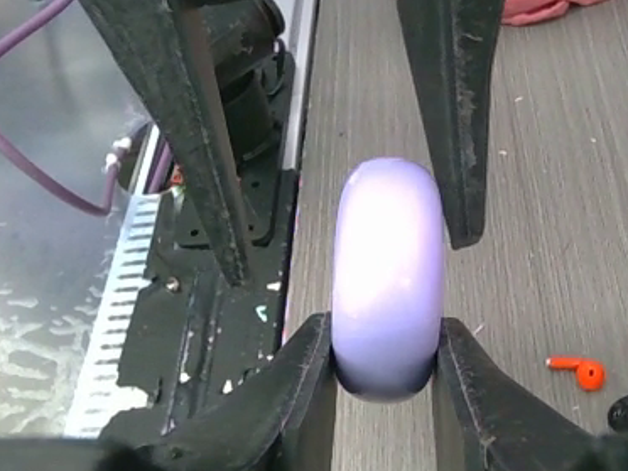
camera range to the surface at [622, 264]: 396 mm
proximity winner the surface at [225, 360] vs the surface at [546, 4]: The surface at [225, 360]
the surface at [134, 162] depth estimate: 550 mm
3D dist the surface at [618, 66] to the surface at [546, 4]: 86 mm
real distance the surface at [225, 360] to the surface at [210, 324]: 29 mm
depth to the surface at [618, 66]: 494 mm
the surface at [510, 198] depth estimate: 446 mm
